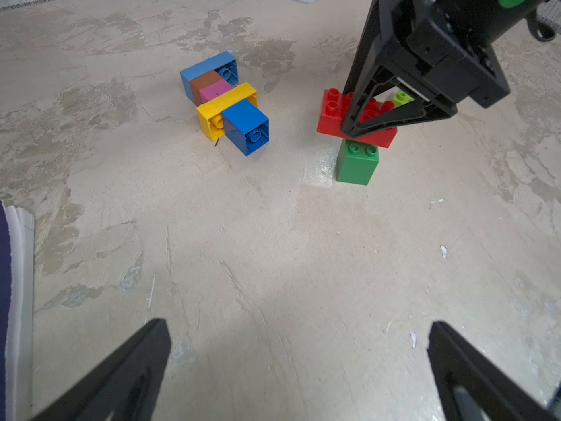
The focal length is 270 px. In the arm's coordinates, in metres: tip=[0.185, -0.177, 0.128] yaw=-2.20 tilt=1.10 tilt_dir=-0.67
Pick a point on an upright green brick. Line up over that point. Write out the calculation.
Upright green brick: at (357, 162)
Where the gripper would land: (290, 361)
Offset right in the image: about 0.056 m
Offset up in the image: about 0.141 m
Image right, in the arm's axes = (cos(yaw), sin(yaw)) = (cos(-2.20), sin(-2.20)) = (-0.589, -0.808)
Image up, in the arm's axes = (-sin(yaw), cos(yaw)) = (0.808, -0.589)
Move = offset right * image right + offset up * image up = 0.056 * (-0.589, -0.808) + 0.141 * (0.808, -0.589) = (0.081, -0.128) m
Target = tip + move = (0.185, -0.177) + (0.081, -0.128) = (0.266, -0.305) m
Length of the move = sqrt(0.081^2 + (-0.128)^2) = 0.151 m
Already lined up (within 0.02 m)? 0.151 >= 0.02, so no
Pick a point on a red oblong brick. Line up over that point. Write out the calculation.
Red oblong brick: at (332, 120)
Where the gripper would land: (290, 361)
Offset right in the image: about 0.029 m
Offset up in the image: about 0.154 m
Image right, in the arm's axes = (cos(yaw), sin(yaw)) = (cos(-2.20), sin(-2.20)) = (-0.589, -0.808)
Image up, in the arm's axes = (-sin(yaw), cos(yaw)) = (0.808, -0.589)
Move = offset right * image right + offset up * image up = 0.029 * (-0.589, -0.808) + 0.154 * (0.808, -0.589) = (0.107, -0.114) m
Target = tip + move = (0.185, -0.177) + (0.107, -0.114) = (0.292, -0.291) m
Length of the move = sqrt(0.107^2 + (-0.114)^2) = 0.156 m
Already lined up (within 0.02 m)? 0.156 >= 0.02, so no
